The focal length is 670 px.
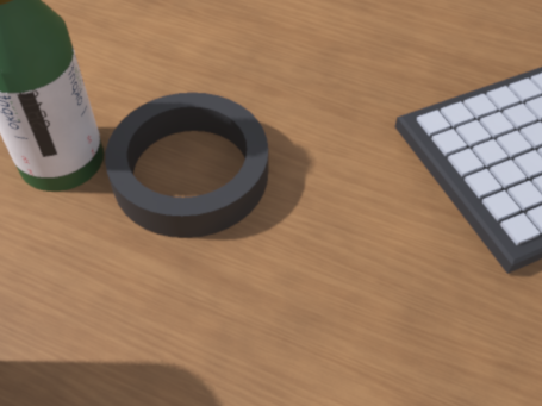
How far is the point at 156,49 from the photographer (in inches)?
20.45

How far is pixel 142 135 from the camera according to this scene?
1.463 feet

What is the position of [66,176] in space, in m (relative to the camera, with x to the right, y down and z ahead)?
(-0.130, -0.017, 0.428)

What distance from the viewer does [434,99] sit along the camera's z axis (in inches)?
19.21

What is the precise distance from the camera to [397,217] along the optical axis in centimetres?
42.6

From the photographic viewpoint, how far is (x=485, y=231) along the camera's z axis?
40.5 centimetres

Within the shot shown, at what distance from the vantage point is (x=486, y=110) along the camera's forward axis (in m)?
0.46

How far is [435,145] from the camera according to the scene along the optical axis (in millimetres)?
443

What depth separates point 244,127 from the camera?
438 millimetres

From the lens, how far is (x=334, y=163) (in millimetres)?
452

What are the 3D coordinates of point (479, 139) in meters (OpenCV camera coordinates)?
(0.137, -0.042, 0.442)

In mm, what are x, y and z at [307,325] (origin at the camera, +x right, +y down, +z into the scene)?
(21, 70, 381)
